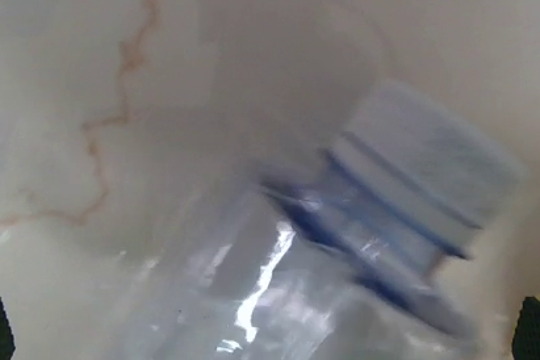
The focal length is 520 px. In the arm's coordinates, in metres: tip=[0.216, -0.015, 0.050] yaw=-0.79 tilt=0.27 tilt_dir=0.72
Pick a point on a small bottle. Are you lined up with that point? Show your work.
Small bottle: at (294, 325)
Spot straight below the gripper: (256, 255)
Gap right in the picture ≈ 0.009 m
Gap up in the picture ≈ -0.015 m
Picture right, in the arm's axes = (cos(yaw), sin(yaw)) = (cos(-0.79), sin(-0.79)) = (0.704, -0.710)
Picture up, in the arm's axes = (-sin(yaw), cos(yaw)) = (0.710, 0.704)
Move = gap right × picture right + gap up × picture up = 0.009 × (0.704, -0.710) + (-0.015) × (0.710, 0.704) = (-0.004, -0.017) m
Target = tip + move = (0.216, -0.015) + (-0.004, -0.017) = (0.212, -0.032) m
Distance to move = √((-0.004)² + (-0.017)²) = 0.017 m
Lined up (within 0.02 m)? 0.017 < 0.02, so yes
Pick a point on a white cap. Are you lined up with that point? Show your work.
White cap: at (431, 167)
Spot straight below the gripper: (256, 255)
Gap right in the picture ≈ 0.042 m
Gap up in the picture ≈ 0.021 m
Picture right, in the arm's axes = (cos(yaw), sin(yaw)) = (cos(-0.79), sin(-0.79)) = (0.704, -0.710)
Picture up, in the arm's axes = (-sin(yaw), cos(yaw)) = (0.710, 0.704)
Move = gap right × picture right + gap up × picture up = 0.042 × (0.704, -0.710) + 0.021 × (0.710, 0.704) = (0.044, -0.015) m
Target = tip + move = (0.216, -0.015) + (0.044, -0.015) = (0.260, -0.030) m
Distance to move = √(0.044² + (-0.015)²) = 0.046 m
Lined up (within 0.02 m)? 0.046 ≥ 0.02, so no
